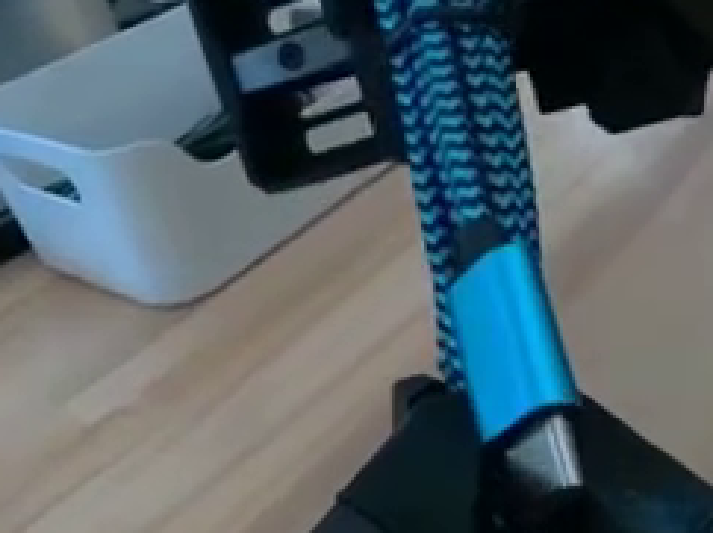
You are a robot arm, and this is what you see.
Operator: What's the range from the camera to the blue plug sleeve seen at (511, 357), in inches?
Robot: Its depth is about 4 inches.
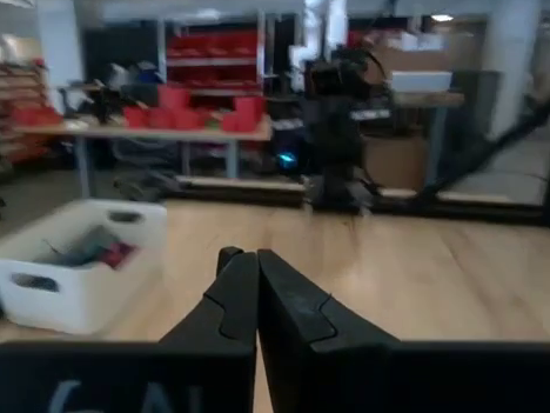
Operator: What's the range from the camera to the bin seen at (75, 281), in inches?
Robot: Its depth is about 15 inches.
